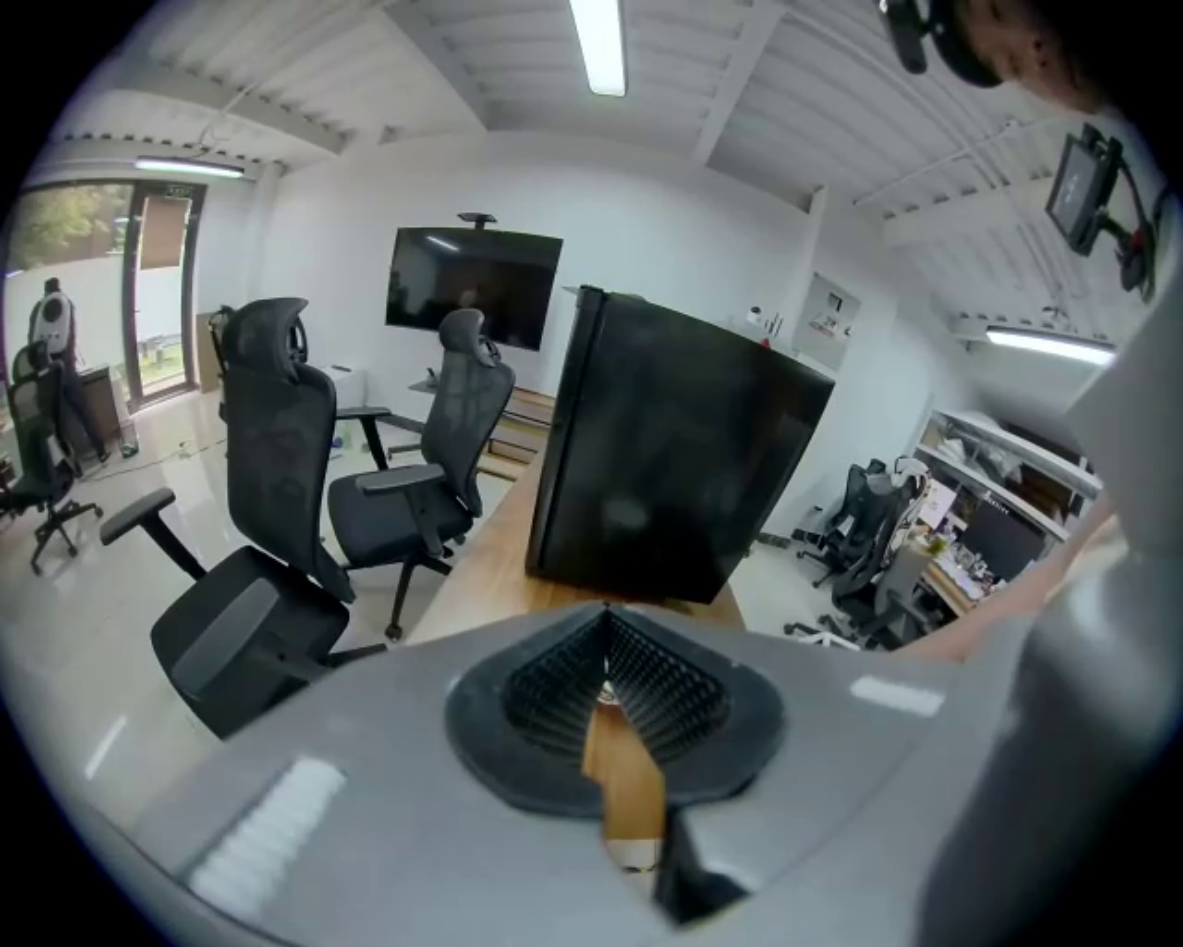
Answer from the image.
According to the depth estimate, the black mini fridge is 14.5 in from the camera.
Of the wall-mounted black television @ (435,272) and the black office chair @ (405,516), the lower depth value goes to the black office chair.
